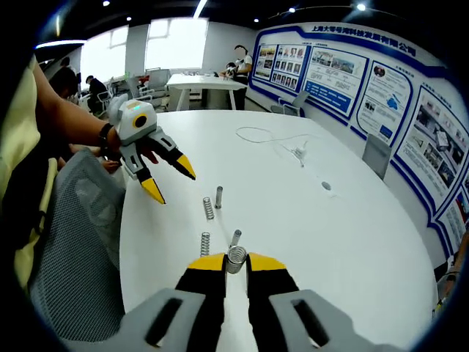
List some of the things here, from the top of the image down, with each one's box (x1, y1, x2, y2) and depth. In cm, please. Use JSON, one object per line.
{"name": "blue white poster", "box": [271, 44, 307, 91], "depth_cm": 246.1}
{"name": "blue white poster", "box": [254, 45, 277, 81], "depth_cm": 296.2}
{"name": "blue white poster", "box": [303, 47, 368, 119], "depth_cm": 166.2}
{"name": "gray mesh chair", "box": [141, 69, 171, 98], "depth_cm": 241.4}
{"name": "white table", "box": [167, 74, 247, 111], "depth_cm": 175.6}
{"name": "gray mesh chair", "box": [126, 77, 162, 108], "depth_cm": 176.3}
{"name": "gray mesh chair", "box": [270, 90, 309, 117], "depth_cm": 235.4}
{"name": "white table", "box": [120, 111, 435, 351], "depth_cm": 32.6}
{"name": "white cable", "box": [235, 126, 318, 167], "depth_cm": 54.5}
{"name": "metal cylinder", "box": [215, 186, 223, 209], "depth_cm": 33.3}
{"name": "metal cylinder", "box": [229, 230, 242, 248], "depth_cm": 23.7}
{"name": "metal cylinder", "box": [226, 246, 248, 274], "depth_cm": 12.0}

